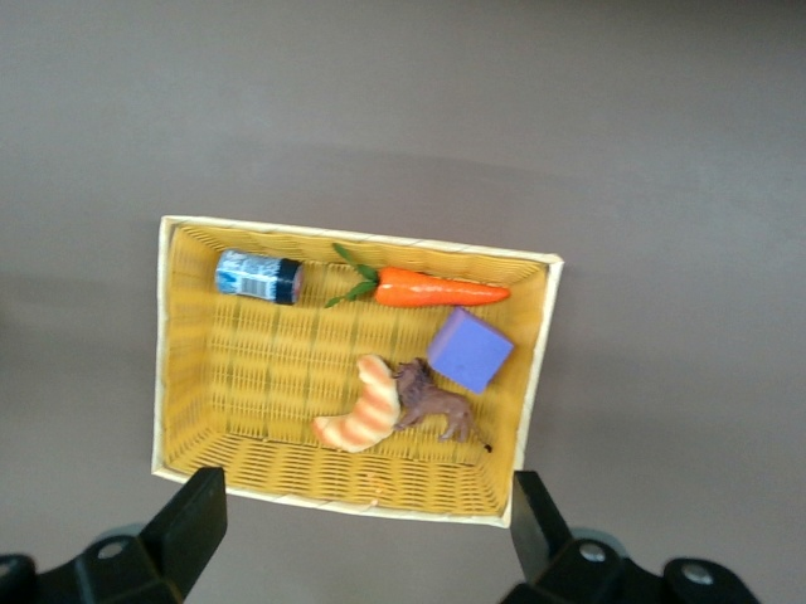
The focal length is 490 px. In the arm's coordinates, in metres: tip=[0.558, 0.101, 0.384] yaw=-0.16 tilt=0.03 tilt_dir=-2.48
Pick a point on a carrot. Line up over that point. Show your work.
Carrot: pixel (401, 288)
Where the gripper would land: (401, 309)
Gap right in the picture ≈ 0.001 m
Gap up in the picture ≈ 0.027 m
Picture right, in the arm's axes = (cos(yaw), sin(yaw)) = (cos(-0.16), sin(-0.16)) = (0.987, -0.159)
Picture up, in the arm's axes = (-sin(yaw), cos(yaw)) = (0.159, 0.987)
Move = gap right * picture right + gap up * picture up = 0.001 * (0.987, -0.159) + 0.027 * (0.159, 0.987) = (0.005, 0.026) m
Target = tip + move = (0.558, 0.101) + (0.005, 0.026) = (0.563, 0.127) m
Distance to move = sqrt(0.005^2 + 0.026^2) = 0.026 m
Lined up already (within 0.02 m)? 0.026 >= 0.02, so no
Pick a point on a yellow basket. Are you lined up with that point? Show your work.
Yellow basket: pixel (249, 368)
Where the gripper would land: (401, 309)
Gap right in the picture ≈ -0.174 m
Gap up in the picture ≈ -0.066 m
Picture right, in the arm's axes = (cos(yaw), sin(yaw)) = (cos(-0.16), sin(-0.16)) = (0.987, -0.159)
Picture up, in the arm's axes = (-sin(yaw), cos(yaw)) = (0.159, 0.987)
Move = gap right * picture right + gap up * picture up = -0.174 * (0.987, -0.159) + (-0.066) * (0.159, 0.987) = (-0.182, -0.037) m
Target = tip + move = (0.558, 0.101) + (-0.182, -0.037) = (0.376, 0.064) m
Distance to move = sqrt((-0.182)^2 + (-0.037)^2) = 0.186 m
Lined up (within 0.02 m)? 0.186 >= 0.02, so no
